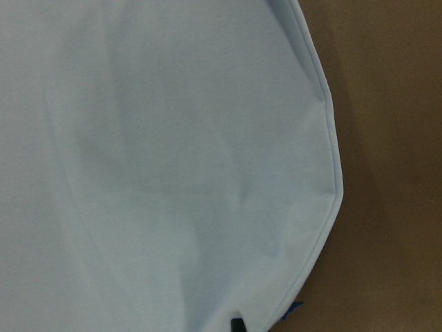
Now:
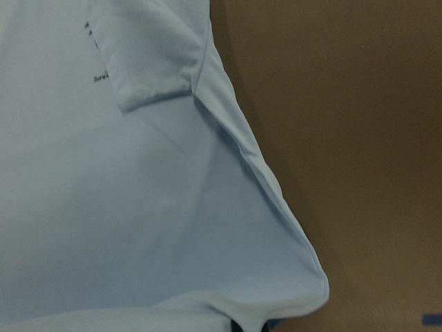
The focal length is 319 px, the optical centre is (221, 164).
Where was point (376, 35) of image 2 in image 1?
out of view
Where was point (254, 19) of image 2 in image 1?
out of view
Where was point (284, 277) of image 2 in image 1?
[304, 243]
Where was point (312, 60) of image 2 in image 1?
out of view
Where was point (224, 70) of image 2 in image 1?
out of view
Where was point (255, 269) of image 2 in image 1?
[260, 234]
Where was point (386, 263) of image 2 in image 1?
out of view
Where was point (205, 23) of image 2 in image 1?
out of view
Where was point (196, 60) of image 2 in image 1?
out of view
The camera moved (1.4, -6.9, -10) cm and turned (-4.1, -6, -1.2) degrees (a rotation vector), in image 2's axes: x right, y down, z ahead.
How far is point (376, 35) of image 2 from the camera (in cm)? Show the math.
In image 1: out of view, so can't triangulate
Estimated depth ~ 27.5 cm
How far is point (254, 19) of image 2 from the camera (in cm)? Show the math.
In image 1: out of view, so can't triangulate
Estimated depth ~ 30.0 cm
